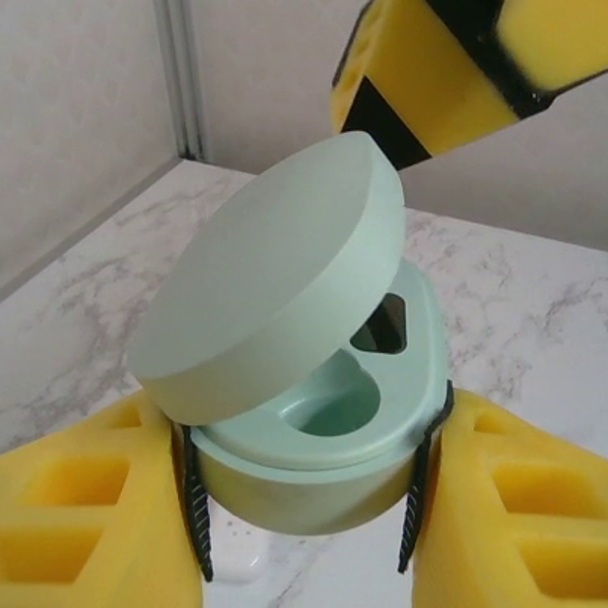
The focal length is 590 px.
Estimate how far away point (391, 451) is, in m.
0.075
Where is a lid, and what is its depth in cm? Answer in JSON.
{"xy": [276, 281], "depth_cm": 7.4}
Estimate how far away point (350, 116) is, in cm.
15.8
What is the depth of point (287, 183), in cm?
9.9
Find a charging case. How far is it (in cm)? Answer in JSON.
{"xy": [305, 468], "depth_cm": 7.3}
